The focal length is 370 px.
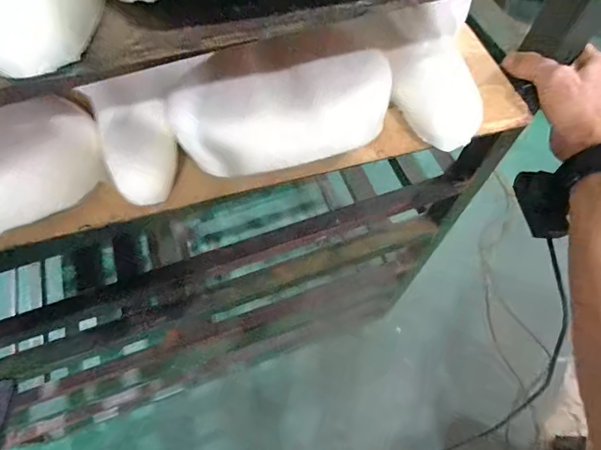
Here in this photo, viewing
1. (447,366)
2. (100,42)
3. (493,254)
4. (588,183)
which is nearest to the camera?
(100,42)

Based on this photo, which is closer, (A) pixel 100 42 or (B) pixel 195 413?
(A) pixel 100 42

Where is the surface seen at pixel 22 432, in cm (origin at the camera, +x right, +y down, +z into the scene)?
(-77.9, 58.1, 104.8)

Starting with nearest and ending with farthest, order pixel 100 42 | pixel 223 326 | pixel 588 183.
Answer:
pixel 100 42, pixel 588 183, pixel 223 326

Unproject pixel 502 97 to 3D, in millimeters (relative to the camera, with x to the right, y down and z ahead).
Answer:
(205, -129, 379)

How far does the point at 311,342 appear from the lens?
1.332 metres

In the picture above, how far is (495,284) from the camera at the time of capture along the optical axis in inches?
59.27

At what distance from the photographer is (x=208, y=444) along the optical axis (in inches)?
49.86

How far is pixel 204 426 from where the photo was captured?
4.187 feet

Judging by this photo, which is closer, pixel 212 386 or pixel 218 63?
pixel 218 63

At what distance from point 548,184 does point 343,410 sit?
1.154 m

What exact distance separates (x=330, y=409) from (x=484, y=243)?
0.894 metres

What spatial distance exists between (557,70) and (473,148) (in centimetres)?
17.6

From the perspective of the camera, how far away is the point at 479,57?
16.08 inches

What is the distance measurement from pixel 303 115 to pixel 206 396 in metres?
1.236

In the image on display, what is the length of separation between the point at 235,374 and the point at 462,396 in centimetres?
76.7

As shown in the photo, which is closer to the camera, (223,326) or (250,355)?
(223,326)

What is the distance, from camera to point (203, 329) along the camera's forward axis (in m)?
0.739

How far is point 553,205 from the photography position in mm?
347

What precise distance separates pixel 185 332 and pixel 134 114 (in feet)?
1.698

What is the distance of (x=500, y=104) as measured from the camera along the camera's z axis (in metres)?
0.376

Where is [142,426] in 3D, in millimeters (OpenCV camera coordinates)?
(-534, 683, 1270)

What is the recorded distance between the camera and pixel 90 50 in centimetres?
17.7
